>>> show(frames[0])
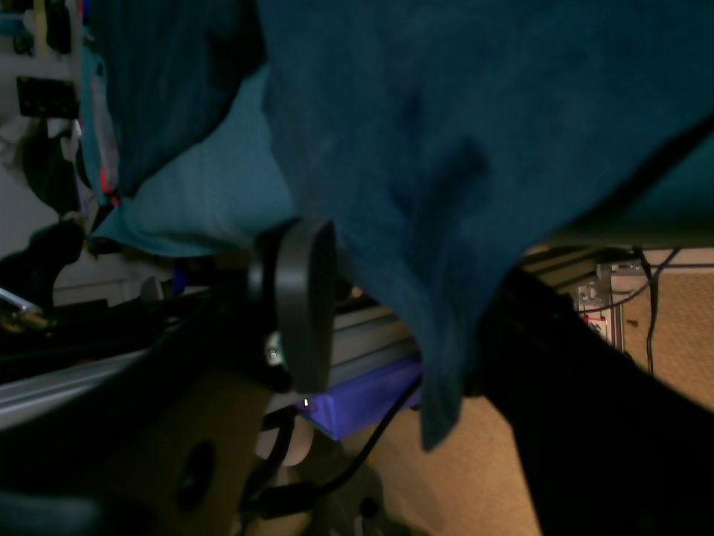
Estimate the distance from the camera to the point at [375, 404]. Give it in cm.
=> roughly 36.3 cm
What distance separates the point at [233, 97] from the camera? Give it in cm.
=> roughly 22.9 cm
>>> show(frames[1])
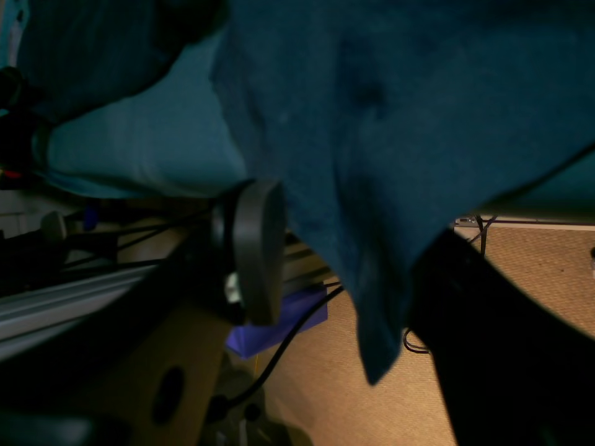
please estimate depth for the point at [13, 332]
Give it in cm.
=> roughly 22.1 cm
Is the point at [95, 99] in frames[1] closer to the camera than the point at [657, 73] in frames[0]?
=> nope
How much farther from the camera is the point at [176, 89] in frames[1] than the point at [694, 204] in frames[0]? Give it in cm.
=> 13.4 cm
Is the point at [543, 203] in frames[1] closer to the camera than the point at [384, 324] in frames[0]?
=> yep
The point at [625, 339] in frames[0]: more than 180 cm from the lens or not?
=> nope
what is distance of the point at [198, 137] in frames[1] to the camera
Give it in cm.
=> roughly 20.6 cm
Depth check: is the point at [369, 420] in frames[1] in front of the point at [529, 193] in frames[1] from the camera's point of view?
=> nope
